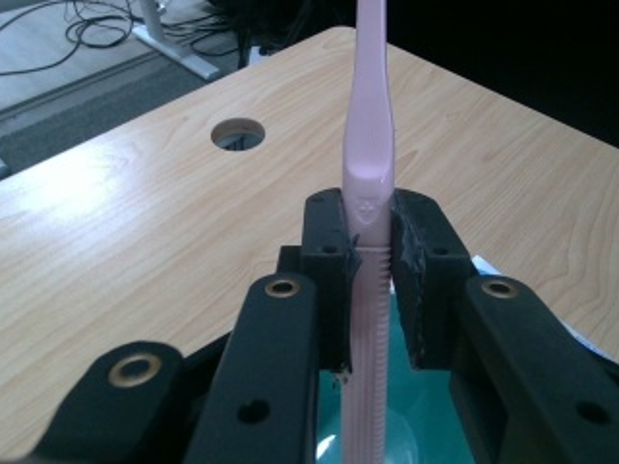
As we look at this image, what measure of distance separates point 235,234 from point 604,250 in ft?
0.939

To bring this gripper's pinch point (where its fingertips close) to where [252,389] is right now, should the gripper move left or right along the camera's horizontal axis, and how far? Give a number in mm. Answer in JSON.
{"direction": "left", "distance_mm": 26}

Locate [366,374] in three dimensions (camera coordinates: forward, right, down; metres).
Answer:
(0.104, 0.014, 0.035)

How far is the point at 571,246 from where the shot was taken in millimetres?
313

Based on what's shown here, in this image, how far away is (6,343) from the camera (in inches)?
10.24

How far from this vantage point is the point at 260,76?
45.3 centimetres

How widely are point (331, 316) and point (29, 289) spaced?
0.276 m

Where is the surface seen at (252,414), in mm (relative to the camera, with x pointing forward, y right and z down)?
(54, -7, 23)

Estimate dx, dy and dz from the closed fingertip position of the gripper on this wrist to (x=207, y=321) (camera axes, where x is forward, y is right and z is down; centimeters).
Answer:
(16.0, -8.2, 5.5)

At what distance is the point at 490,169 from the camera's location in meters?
0.369

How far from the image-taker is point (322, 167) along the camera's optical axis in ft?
1.197

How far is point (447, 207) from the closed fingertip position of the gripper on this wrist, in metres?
0.246

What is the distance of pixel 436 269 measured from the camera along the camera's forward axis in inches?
3.01

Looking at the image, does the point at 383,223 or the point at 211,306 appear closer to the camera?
the point at 383,223

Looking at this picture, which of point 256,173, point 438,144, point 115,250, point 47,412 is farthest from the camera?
point 438,144

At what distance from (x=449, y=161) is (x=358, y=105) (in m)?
0.311

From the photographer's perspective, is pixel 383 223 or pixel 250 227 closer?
pixel 383 223

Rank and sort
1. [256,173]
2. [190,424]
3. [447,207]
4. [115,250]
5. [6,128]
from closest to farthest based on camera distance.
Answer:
[190,424]
[115,250]
[447,207]
[256,173]
[6,128]

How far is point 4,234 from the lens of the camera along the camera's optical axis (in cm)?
31.2

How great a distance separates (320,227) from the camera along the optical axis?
8.8 cm

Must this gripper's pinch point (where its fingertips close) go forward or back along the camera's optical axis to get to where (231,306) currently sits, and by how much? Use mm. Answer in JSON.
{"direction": "forward", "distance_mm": 167}

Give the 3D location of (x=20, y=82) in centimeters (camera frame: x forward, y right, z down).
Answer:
(144.3, -94.5, -49.2)

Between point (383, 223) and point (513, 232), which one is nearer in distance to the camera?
point (383, 223)

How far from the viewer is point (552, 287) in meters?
0.289

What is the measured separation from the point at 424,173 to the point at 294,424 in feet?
1.107

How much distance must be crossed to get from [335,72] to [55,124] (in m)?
1.216

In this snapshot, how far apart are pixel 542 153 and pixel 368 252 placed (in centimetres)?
36.4
